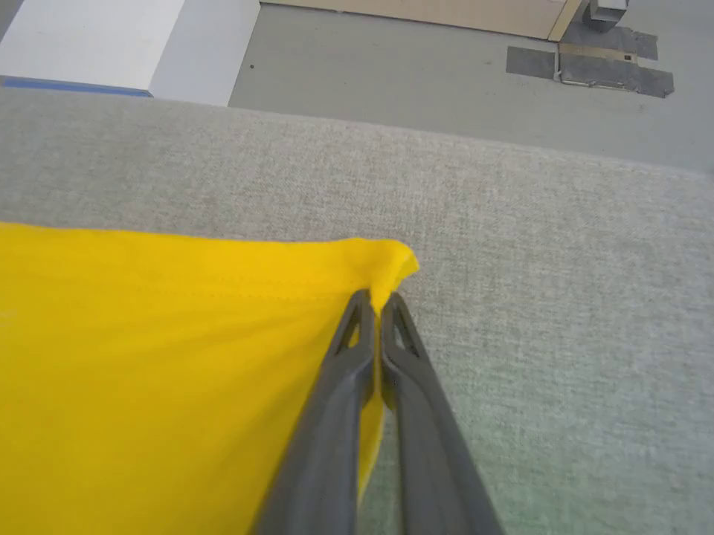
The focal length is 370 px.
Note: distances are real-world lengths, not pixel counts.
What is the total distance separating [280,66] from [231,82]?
80 mm

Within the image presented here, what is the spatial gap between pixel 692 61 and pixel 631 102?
5.35 inches

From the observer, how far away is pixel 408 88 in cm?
54.5

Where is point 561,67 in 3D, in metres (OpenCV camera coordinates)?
(0.306, -0.300, 0.533)

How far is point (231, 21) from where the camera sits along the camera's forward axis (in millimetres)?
500

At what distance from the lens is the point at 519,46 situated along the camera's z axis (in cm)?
54.4

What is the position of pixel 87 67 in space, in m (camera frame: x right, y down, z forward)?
(-0.294, -0.219, 0.390)

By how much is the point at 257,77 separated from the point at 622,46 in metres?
0.559

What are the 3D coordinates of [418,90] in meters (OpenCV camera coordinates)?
(0.093, -0.266, 0.543)

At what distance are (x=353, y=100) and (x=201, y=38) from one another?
0.218m

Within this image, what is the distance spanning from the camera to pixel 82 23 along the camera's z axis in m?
0.408

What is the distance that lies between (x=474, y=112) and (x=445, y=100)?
46 mm

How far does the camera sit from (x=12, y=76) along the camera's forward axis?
397 millimetres

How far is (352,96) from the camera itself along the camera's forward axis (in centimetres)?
55.5

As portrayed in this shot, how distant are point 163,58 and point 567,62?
0.552 m

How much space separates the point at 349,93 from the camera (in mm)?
555

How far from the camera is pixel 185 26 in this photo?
410 millimetres

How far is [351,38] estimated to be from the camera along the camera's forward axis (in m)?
0.563
